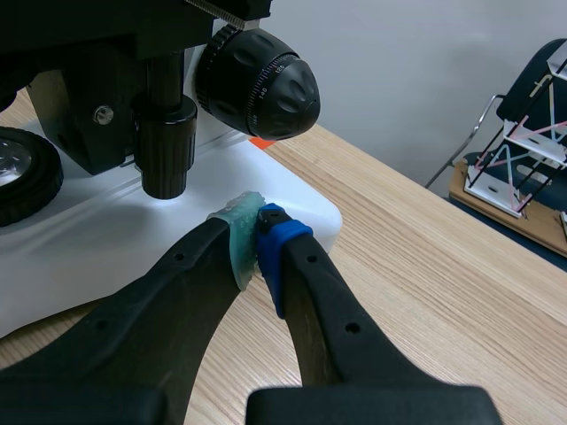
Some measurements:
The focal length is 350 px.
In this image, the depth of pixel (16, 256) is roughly 156 mm.
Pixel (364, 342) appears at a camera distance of 63 mm.
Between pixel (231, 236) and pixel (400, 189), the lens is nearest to pixel (231, 236).
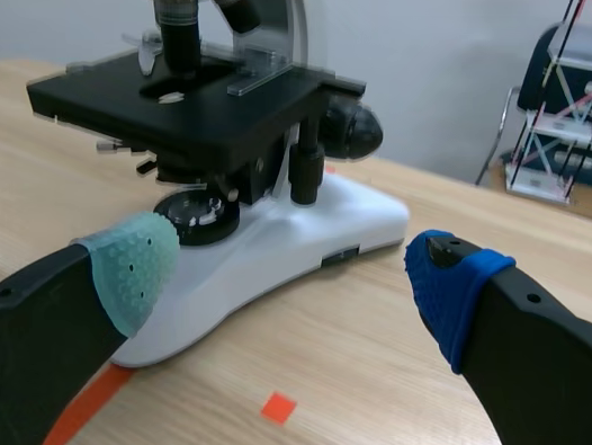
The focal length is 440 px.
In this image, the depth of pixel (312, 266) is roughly 396 mm.
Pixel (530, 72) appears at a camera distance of 1067 mm.
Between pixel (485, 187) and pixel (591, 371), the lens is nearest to pixel (591, 371).
